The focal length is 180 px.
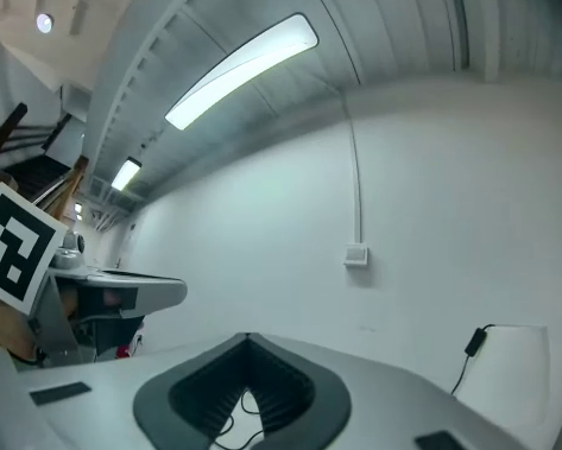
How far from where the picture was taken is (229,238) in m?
1.096

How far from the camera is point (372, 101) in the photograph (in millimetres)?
988

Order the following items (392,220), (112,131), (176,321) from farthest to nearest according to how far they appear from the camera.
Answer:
1. (112,131)
2. (176,321)
3. (392,220)

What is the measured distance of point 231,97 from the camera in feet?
4.312

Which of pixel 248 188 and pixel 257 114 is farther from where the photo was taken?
pixel 257 114

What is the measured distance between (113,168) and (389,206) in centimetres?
348.6

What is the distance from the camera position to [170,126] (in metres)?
1.535

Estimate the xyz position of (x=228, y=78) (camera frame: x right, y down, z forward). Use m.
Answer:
(-0.263, -0.855, 0.868)

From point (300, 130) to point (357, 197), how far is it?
2.299 ft

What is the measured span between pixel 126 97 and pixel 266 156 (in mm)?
1527

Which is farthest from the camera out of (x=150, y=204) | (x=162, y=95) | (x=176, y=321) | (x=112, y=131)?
(x=150, y=204)

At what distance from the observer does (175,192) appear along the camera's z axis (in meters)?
1.937

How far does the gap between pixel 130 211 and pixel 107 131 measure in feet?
6.894

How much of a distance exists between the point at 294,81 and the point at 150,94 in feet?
4.115

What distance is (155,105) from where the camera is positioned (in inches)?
50.82

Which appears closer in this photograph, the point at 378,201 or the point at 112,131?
the point at 378,201

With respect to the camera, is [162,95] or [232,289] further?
[162,95]

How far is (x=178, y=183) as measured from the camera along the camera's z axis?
6.619ft

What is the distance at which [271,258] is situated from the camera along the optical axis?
0.880 meters

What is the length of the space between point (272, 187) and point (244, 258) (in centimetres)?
46.2

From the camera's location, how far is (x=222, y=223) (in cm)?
119.6

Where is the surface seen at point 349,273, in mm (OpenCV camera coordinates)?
(269, 182, 674)

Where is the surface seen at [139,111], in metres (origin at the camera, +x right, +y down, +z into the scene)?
(-1.351, -1.207, 1.318)
